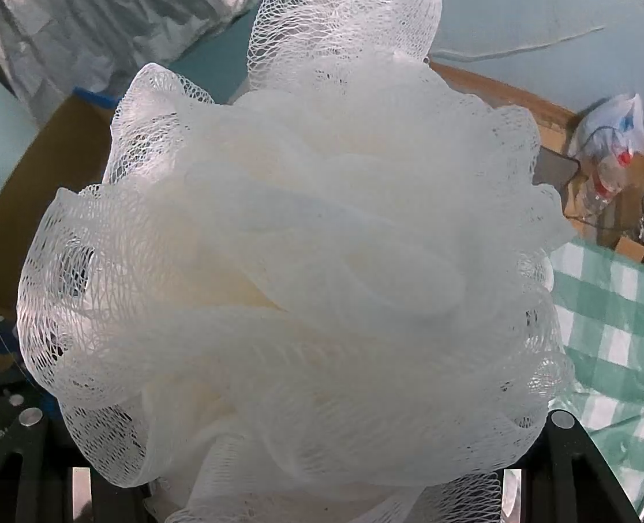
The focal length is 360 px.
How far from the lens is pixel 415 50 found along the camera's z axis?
0.258ft

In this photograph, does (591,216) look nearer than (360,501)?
No

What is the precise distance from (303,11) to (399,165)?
0.200 ft

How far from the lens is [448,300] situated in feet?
0.182

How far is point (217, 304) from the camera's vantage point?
0.060 m

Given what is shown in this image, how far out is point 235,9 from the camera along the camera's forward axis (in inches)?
17.93

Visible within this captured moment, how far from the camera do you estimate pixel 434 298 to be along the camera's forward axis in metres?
0.055

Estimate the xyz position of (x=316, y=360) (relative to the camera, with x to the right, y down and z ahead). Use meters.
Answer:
(-0.001, 0.017, 0.059)

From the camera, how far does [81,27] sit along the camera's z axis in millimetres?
341

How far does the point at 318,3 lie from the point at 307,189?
0.065 meters

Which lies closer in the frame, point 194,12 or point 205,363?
point 205,363

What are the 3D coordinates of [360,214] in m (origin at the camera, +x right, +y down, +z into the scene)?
(0.006, -0.007, 0.057)

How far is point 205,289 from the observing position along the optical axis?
2.38 inches

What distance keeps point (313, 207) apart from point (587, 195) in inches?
46.05

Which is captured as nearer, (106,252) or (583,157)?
(106,252)

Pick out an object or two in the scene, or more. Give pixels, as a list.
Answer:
- big white mesh bath pouf (301,242)

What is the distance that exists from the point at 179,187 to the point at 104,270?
23 mm

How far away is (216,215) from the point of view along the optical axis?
59 mm
